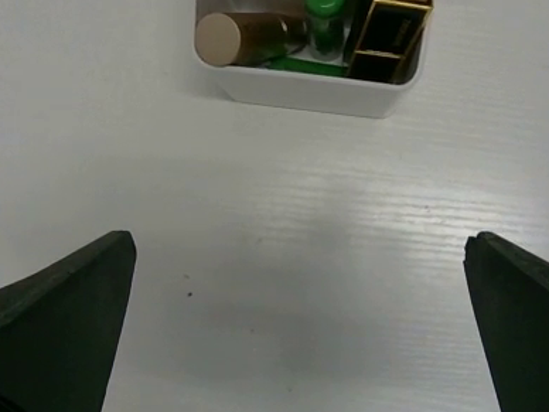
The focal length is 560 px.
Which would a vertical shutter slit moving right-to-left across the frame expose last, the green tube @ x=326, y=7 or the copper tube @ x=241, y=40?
the copper tube

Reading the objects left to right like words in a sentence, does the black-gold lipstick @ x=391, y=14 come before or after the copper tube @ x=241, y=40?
after

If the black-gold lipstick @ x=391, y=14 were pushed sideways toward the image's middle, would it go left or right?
left

